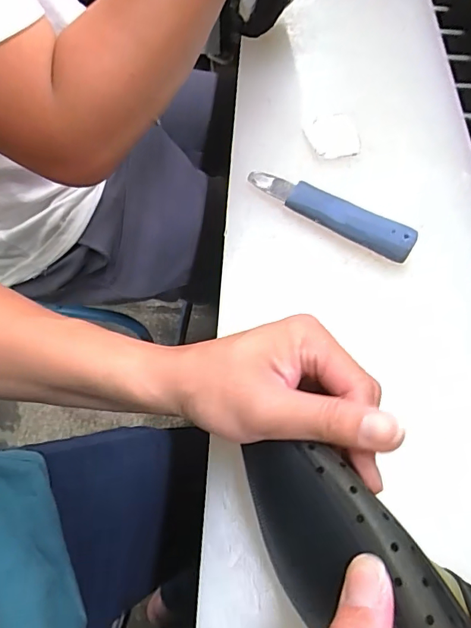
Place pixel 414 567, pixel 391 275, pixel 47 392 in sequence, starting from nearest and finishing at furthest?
pixel 414 567 < pixel 47 392 < pixel 391 275

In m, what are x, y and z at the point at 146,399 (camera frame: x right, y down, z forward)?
(-0.053, 0.051, 0.285)

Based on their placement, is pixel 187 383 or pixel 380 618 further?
pixel 187 383

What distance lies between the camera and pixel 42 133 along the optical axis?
1.103 feet

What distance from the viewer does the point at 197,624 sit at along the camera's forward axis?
27.2cm

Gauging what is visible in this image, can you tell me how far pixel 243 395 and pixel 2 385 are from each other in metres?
0.17

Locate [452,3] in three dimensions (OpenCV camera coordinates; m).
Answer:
(0.320, -0.456, 0.696)

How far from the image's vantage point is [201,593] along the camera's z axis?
28.1cm

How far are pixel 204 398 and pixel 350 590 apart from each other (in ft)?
0.37

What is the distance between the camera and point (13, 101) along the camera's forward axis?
319 millimetres

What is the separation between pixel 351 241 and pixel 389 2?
430mm

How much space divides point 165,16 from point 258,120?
7.12 inches

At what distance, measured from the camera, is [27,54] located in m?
0.31

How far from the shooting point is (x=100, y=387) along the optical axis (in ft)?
0.95

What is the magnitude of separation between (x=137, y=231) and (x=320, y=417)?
16.68 inches

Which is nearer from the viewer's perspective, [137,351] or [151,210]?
[137,351]

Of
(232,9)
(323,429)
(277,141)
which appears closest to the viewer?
(323,429)

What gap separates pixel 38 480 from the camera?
1.407ft

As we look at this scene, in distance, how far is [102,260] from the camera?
57.2 centimetres

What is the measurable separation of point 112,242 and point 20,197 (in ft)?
0.39

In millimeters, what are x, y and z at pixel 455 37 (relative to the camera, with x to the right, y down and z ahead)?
(319, -400, 685)

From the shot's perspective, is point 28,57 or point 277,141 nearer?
point 28,57

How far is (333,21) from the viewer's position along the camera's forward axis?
0.61m
